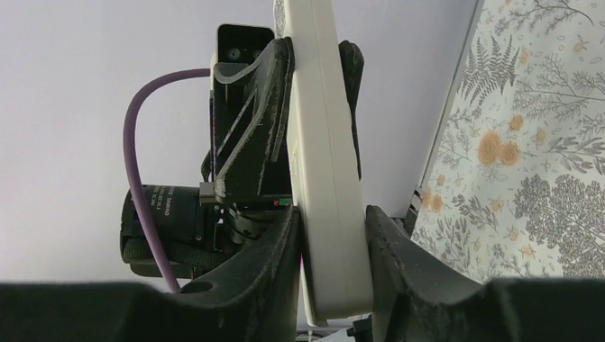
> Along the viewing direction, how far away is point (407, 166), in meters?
0.742 m
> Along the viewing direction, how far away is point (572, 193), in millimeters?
364 mm
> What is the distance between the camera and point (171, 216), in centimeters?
26.7 cm
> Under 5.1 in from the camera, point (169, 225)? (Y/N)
N
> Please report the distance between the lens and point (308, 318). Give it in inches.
5.0 in
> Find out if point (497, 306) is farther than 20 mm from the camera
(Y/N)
Y
